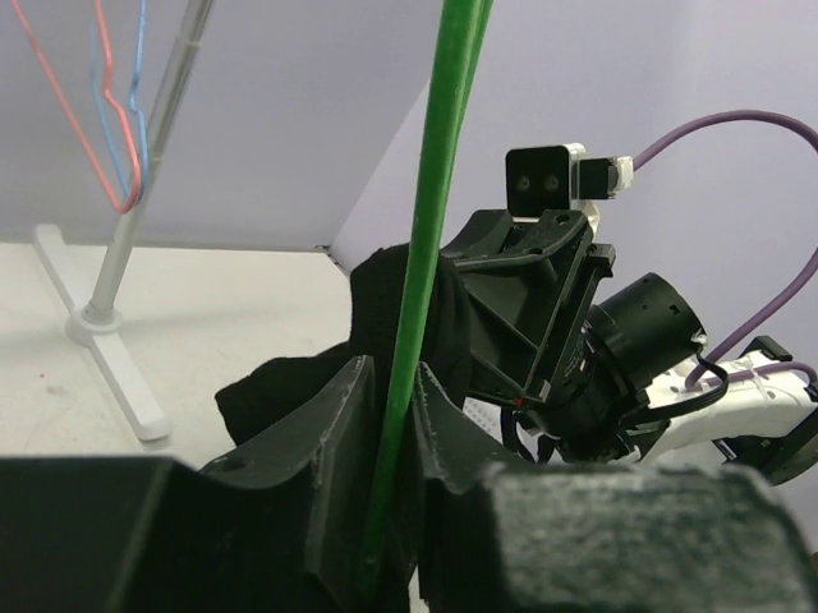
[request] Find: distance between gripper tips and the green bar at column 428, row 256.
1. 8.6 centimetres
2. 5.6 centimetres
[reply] 2
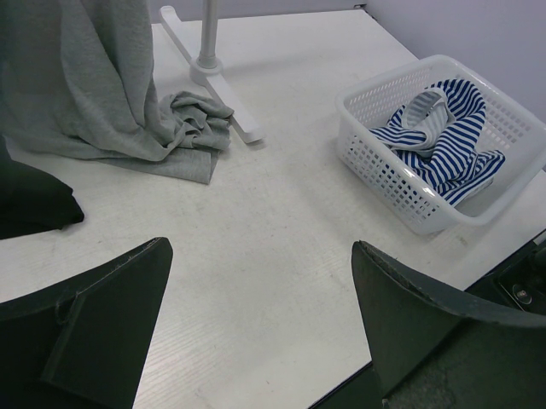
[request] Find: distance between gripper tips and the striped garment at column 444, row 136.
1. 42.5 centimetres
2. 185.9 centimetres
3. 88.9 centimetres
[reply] 1
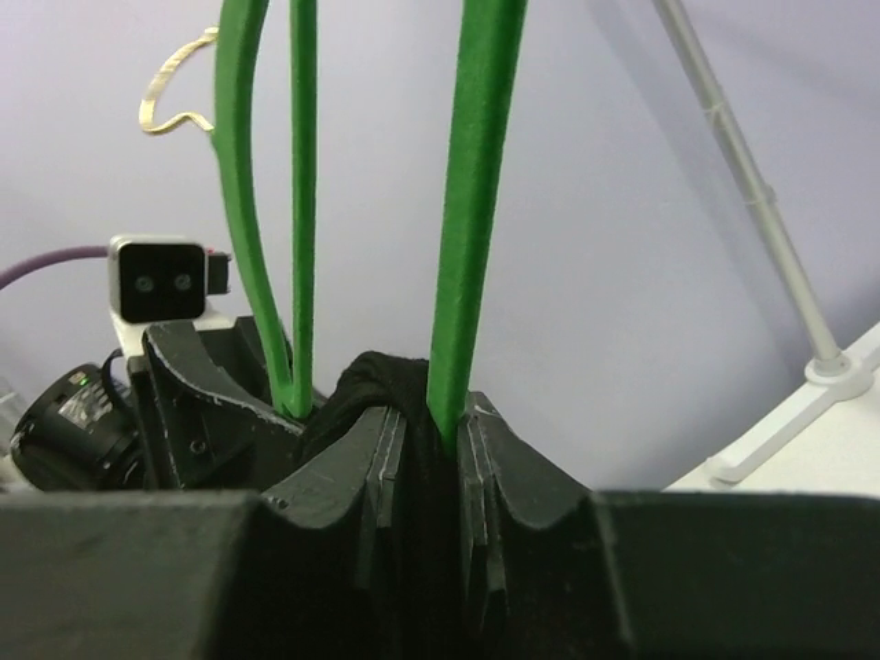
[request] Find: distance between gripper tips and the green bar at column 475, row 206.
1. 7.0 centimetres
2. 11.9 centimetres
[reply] 1
